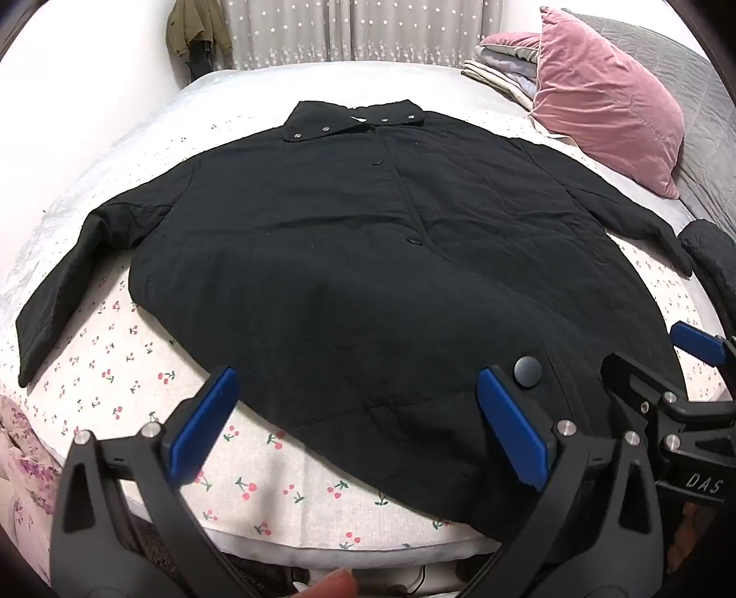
> the long coat @ x=368, y=258 vs the bed @ x=258, y=502, which is further away
the long coat
> How do pixel x=170, y=83 and pixel x=377, y=49 compare, which is closer to the camera?
pixel x=170, y=83
> From where this photo was taken, how far away is pixel x=271, y=182? (Unit: cm)
roughly 31.7 cm
> how much deeper in the frame is pixel x=396, y=114 than pixel x=438, y=232
(Unit: cm)
roughly 18.1 cm
> Between pixel x=385, y=503 and pixel x=228, y=175, how much farther out is the latter? (Unit: cm)
roughly 20.3 cm
> How far from pixel x=396, y=114 is the bed @ x=258, y=502? (Unit: cm)
roughly 56.1 cm
